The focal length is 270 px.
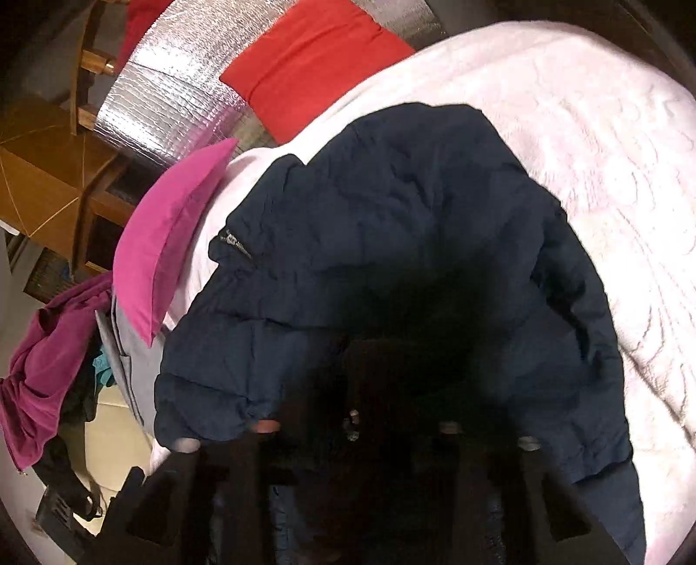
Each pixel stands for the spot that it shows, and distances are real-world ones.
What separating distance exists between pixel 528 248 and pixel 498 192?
0.028 meters

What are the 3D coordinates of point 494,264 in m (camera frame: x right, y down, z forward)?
(0.066, -0.020, 0.111)

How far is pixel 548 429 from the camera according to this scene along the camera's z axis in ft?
0.264

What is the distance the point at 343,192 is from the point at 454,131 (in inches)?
4.12

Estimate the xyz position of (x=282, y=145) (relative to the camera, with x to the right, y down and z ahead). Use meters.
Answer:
(-0.141, -0.327, 0.460)

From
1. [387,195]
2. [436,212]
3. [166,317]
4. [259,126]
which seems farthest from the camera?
[259,126]

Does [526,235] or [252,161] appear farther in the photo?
[252,161]

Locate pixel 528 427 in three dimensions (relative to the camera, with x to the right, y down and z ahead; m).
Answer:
(0.075, 0.051, 0.087)

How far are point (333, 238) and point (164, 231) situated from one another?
345 mm

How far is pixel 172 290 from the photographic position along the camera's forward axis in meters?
0.434

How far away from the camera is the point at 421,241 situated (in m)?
0.147

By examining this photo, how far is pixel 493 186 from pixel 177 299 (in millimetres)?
583

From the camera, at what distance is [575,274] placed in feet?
0.285

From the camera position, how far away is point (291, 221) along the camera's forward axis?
0.820ft

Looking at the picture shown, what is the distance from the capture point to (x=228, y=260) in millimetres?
309

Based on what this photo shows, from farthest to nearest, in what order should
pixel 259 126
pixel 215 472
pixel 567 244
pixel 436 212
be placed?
pixel 259 126, pixel 436 212, pixel 567 244, pixel 215 472

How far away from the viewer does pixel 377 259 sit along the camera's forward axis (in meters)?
0.164

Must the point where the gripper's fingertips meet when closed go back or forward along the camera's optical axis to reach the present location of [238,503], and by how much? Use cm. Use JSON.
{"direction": "back", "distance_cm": 8.2}

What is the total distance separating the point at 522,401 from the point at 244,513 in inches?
4.29

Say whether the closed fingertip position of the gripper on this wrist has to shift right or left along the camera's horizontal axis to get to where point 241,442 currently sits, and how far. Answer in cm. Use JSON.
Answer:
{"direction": "left", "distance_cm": 3.6}

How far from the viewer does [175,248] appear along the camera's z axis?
1.263ft

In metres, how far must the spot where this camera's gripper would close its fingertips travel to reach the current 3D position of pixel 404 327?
0.038

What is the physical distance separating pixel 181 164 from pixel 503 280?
517mm

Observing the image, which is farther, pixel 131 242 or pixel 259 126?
pixel 259 126

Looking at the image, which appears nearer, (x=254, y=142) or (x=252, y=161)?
(x=252, y=161)

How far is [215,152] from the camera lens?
0.351 metres

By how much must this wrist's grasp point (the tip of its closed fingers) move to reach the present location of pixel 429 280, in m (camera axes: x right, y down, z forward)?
(0.040, -0.050, 0.007)
